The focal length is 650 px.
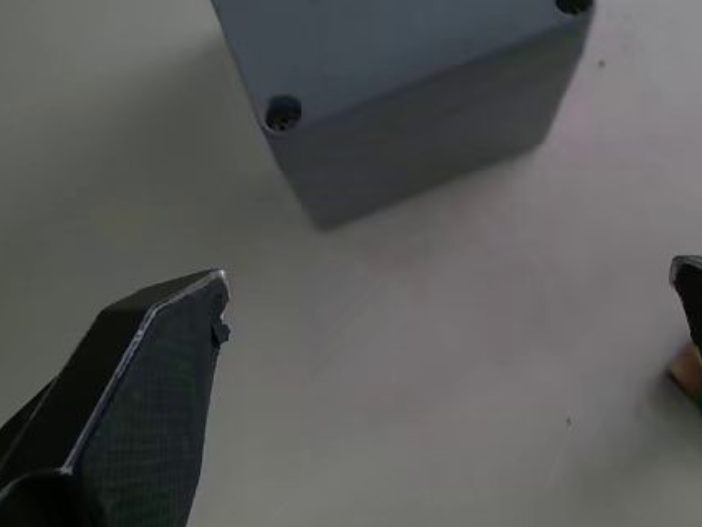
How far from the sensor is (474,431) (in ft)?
0.52

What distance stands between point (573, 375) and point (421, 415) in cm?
4.0

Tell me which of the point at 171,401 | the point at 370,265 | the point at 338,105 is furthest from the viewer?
the point at 370,265

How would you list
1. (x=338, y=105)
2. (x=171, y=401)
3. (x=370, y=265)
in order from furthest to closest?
(x=370, y=265) > (x=338, y=105) > (x=171, y=401)

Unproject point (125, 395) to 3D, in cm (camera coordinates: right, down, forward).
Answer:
(-2.3, 1.4, 6.9)

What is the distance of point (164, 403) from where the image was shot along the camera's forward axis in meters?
0.08

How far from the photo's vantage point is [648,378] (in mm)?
157

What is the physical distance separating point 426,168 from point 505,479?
0.260ft

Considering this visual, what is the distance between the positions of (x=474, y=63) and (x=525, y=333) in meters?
0.07

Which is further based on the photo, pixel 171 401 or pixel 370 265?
pixel 370 265

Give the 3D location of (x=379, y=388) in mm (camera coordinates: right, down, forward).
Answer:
(8, 32, 166)

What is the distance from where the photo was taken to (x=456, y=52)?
0.13 metres

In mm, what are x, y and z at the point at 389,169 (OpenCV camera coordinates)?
(10, -23, 158)

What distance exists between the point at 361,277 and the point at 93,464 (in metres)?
0.12

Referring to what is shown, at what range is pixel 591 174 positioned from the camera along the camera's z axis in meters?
0.17

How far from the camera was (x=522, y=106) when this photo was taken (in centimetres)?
15.3

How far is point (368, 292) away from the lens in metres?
0.17

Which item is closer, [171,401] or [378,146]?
[171,401]

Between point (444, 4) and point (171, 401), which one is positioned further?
point (444, 4)

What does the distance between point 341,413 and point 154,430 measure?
95 mm

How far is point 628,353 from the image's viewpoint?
0.16 metres

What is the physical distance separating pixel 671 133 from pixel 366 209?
3.49 inches

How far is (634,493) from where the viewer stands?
149 mm
